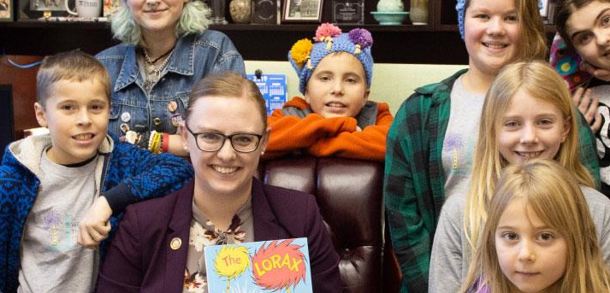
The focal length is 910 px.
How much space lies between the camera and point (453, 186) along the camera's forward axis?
2.08 meters

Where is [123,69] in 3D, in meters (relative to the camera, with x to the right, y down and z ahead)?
(-0.50, -0.21, 2.60)

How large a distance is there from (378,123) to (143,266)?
1.19 meters

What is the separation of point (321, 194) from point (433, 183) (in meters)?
0.27

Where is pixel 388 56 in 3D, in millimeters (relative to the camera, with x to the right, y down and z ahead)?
(348, -372, 3778)

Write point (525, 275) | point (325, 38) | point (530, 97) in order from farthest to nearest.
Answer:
point (325, 38) > point (530, 97) > point (525, 275)

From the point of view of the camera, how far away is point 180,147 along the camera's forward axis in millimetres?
2338

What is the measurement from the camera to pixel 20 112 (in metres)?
4.34

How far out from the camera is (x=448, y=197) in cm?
200

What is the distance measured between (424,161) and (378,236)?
8.3 inches

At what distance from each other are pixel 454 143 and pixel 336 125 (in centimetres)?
32

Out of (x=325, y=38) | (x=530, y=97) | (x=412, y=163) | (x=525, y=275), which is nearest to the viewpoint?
(x=525, y=275)

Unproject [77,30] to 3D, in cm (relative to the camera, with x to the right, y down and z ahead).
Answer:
(-105, -54, 437)

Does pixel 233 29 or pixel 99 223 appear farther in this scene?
pixel 233 29

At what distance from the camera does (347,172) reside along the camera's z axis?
2.19 m

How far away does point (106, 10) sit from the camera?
3.99m

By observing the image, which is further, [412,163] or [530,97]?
[412,163]

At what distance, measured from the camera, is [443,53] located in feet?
12.1

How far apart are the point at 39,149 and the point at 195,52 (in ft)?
2.26

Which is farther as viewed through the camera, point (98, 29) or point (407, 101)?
point (98, 29)

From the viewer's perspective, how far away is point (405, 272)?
2.10 metres

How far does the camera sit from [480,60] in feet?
6.87

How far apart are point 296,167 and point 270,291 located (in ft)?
2.04
